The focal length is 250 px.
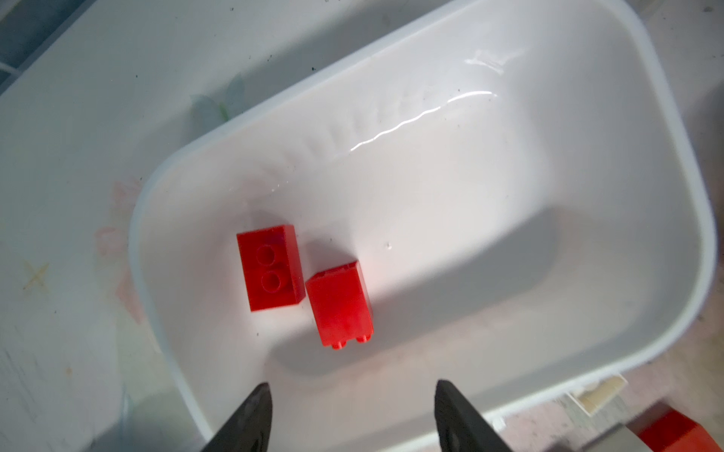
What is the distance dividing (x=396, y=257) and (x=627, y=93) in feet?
0.422

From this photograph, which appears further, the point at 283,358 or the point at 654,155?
the point at 283,358

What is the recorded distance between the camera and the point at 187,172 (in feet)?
0.400

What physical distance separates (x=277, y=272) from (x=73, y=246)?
17.5 cm

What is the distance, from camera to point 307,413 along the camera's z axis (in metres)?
0.163

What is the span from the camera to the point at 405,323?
0.583ft

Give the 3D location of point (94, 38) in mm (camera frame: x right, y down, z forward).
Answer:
(-186, -142, 184)

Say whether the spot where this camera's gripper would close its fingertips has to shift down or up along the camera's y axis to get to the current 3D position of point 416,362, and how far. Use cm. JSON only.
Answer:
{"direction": "down", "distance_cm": 2.0}

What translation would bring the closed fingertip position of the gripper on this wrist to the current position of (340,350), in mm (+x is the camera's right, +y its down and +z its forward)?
(-8, 19, 87)

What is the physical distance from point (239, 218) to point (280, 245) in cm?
4.5

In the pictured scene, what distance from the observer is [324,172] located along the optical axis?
0.173 metres

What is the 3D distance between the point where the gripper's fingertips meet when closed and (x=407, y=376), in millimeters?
77

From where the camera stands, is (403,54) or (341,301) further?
(341,301)

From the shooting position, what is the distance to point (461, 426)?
0.228 ft

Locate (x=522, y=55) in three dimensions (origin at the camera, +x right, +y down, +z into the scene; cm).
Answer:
(8.7, -9.2, 13.0)

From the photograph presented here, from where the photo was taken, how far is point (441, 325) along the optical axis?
0.176 metres

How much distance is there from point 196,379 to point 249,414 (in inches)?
3.05

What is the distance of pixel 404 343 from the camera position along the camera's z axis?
0.178m

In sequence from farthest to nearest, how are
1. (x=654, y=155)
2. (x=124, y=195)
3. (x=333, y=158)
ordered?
(x=124, y=195) > (x=333, y=158) > (x=654, y=155)

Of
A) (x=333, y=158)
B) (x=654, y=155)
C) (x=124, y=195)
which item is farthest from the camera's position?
(x=124, y=195)

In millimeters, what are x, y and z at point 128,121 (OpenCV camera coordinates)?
(-165, -87, 187)

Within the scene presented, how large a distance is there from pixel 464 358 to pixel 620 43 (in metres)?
0.153

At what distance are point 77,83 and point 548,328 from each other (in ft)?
1.158

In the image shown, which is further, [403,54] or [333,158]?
[333,158]

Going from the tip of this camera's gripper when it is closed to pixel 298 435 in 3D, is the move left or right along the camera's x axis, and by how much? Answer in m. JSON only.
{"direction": "left", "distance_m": 0.031}

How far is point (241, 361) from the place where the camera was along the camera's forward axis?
168 mm

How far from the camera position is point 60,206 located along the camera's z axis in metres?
0.195
